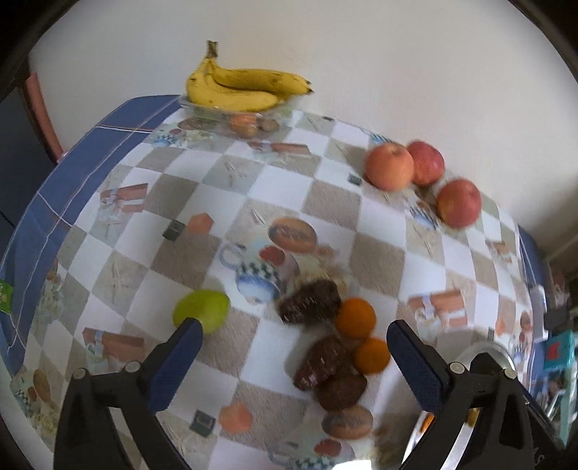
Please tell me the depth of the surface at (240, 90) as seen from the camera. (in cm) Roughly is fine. about 27 cm
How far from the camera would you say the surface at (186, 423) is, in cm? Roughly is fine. about 14 cm
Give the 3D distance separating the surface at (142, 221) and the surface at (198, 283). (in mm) about 114 mm
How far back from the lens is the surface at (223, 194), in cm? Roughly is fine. about 25 cm
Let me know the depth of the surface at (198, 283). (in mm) about 203 mm
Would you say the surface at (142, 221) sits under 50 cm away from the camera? yes
